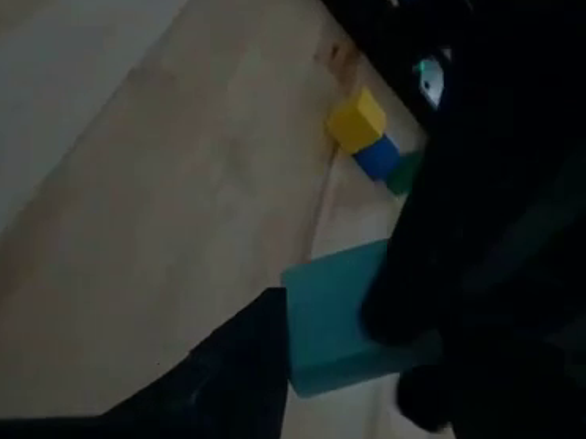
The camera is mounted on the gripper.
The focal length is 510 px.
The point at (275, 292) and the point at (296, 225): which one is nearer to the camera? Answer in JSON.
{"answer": "point at (275, 292)"}
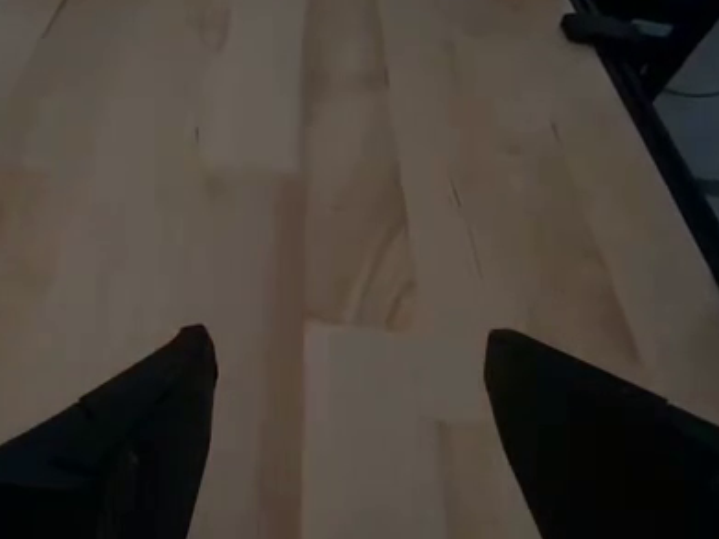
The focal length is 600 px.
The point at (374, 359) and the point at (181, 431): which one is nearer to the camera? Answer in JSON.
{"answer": "point at (181, 431)"}
